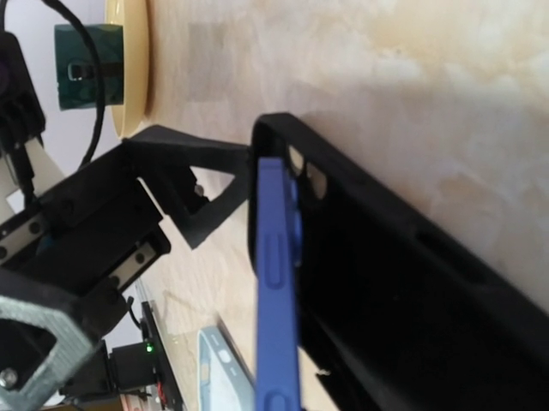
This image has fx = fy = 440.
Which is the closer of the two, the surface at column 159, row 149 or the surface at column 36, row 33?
the surface at column 159, row 149

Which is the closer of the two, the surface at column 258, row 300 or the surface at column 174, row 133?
the surface at column 258, row 300

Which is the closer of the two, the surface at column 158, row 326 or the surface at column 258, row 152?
the surface at column 258, row 152

